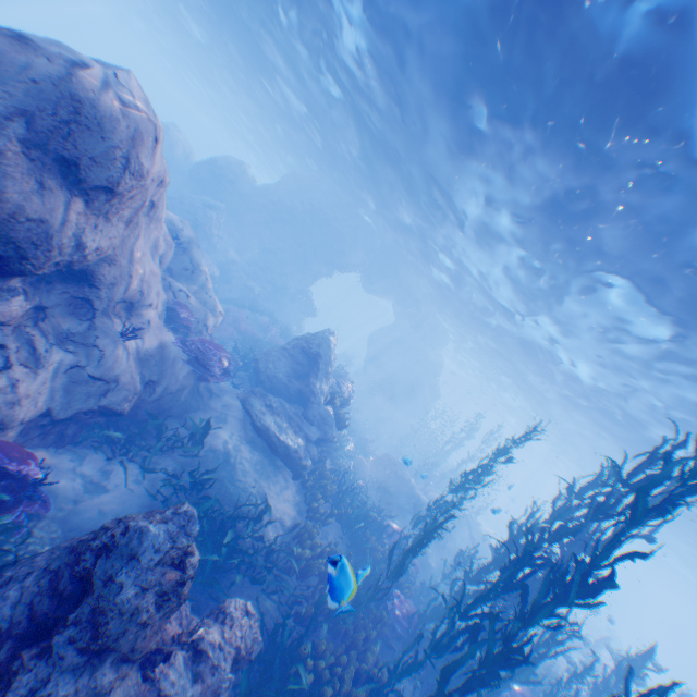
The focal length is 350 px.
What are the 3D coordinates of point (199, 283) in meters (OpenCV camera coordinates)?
(-5.55, -2.42, 13.00)

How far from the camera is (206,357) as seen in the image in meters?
9.77

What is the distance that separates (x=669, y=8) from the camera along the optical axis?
5.71 m

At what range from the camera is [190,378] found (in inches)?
376

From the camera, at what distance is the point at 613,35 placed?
21.5 ft

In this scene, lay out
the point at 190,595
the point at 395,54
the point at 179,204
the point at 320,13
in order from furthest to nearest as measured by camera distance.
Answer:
the point at 179,204 > the point at 320,13 > the point at 395,54 > the point at 190,595

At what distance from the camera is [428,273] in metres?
27.0

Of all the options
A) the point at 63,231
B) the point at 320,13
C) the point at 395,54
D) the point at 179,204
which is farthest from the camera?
the point at 179,204

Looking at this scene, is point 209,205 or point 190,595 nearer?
point 190,595

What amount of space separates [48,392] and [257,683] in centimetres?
619

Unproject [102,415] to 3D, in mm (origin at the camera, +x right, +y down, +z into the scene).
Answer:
(-5310, 1448, 7535)

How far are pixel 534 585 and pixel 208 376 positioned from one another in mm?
9777

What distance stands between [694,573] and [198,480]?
49.7 m

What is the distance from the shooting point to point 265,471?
10078 mm

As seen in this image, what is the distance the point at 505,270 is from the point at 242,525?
15.5 meters

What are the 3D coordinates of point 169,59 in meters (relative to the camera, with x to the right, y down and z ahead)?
(-21.67, -34.98, 42.16)

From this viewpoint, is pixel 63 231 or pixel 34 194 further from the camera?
pixel 63 231

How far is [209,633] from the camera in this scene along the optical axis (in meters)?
4.84

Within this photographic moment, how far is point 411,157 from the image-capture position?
15.7m

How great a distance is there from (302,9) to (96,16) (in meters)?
85.8

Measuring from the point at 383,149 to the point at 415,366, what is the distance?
23.1 m

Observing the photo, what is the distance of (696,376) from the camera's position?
39.5ft

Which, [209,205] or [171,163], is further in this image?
[171,163]
